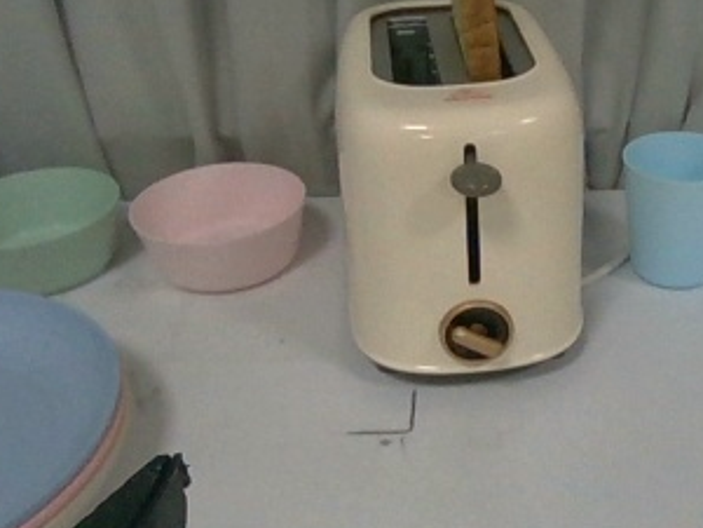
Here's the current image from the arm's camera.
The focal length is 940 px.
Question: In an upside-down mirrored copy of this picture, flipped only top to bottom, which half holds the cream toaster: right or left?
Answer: right

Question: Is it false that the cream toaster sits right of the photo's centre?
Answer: no

